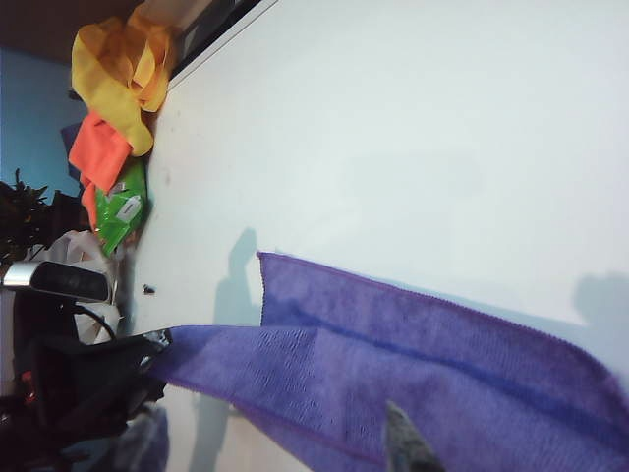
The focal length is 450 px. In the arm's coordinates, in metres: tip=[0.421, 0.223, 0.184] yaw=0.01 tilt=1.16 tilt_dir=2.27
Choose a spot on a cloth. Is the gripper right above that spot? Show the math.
Cloth: pixel (442, 354)
Spot straight below the gripper: (594, 386)
Error right in the picture ≈ -0.074 m
Error up in the picture ≈ 0.009 m
Picture right, in the arm's axes = (cos(yaw), sin(yaw)) = (cos(0.01), sin(0.01)) = (1.000, 0.010)
Picture up, in the arm's axes = (-sin(yaw), cos(yaw)) = (-0.010, 1.000)
Move = error right × picture right + error up × picture up = -0.074 × (1.000, 0.010) + 0.009 × (-0.010, 1.000) = (-0.074, 0.008) m
Target = tip + move = (0.421, 0.223) + (-0.074, 0.008) = (0.347, 0.231) m
Length of the move = √((-0.074)² + 0.008²) = 0.074 m
Lined up (within 0.02 m)? 0.074 ≥ 0.02, so no
